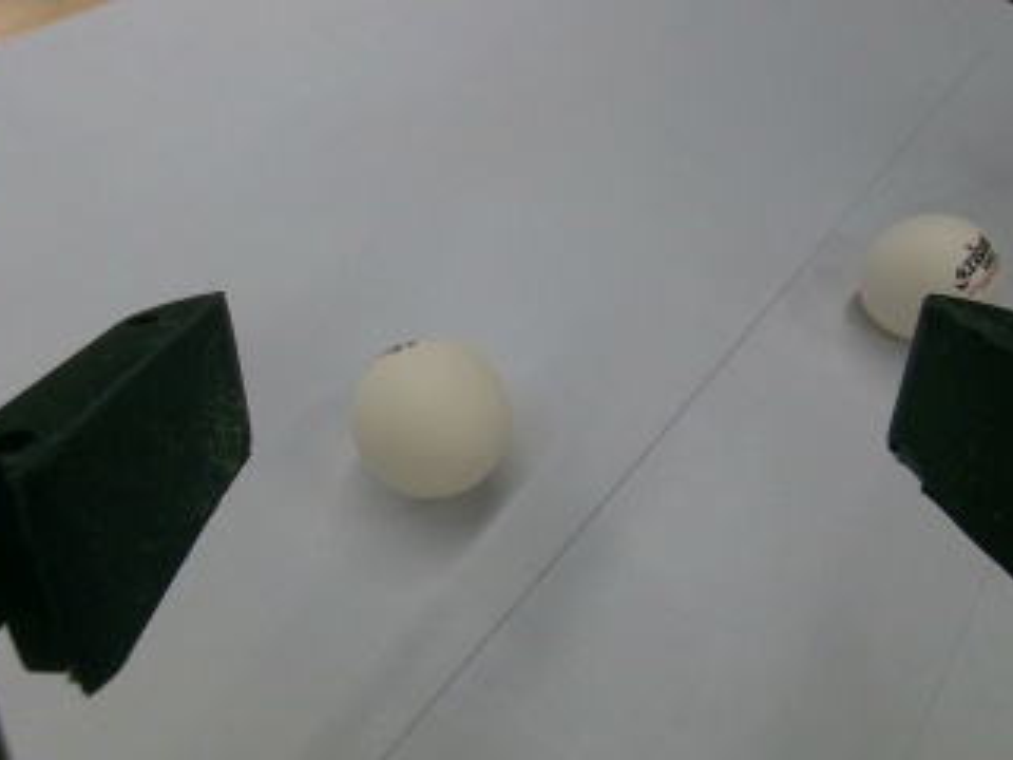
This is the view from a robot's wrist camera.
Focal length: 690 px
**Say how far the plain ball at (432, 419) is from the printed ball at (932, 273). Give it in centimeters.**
Around 15.5 cm, point to point.

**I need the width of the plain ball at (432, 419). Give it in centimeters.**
Approximately 3.8 cm.

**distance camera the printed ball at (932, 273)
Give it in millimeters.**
Maybe 204 mm.

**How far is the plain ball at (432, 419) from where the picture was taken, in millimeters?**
160 mm from the camera.

